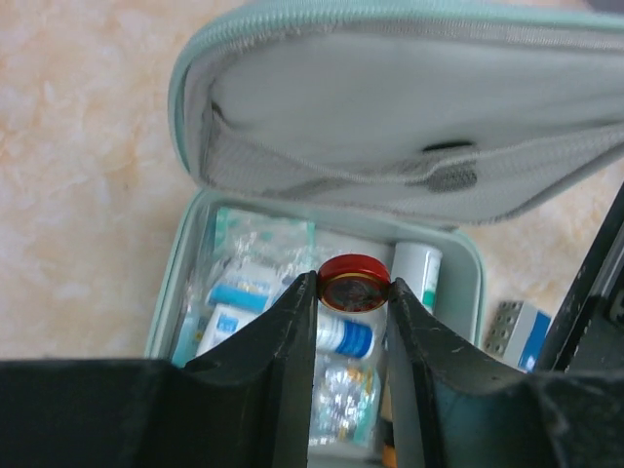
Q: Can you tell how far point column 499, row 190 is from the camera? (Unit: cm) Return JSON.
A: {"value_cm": 27.9}
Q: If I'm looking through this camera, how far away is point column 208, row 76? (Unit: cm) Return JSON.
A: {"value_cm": 14.4}
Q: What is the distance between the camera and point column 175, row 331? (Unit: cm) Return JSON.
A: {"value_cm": 34.5}
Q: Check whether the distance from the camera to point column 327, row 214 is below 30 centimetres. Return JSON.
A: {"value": false}
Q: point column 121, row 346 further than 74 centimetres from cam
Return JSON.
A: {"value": false}
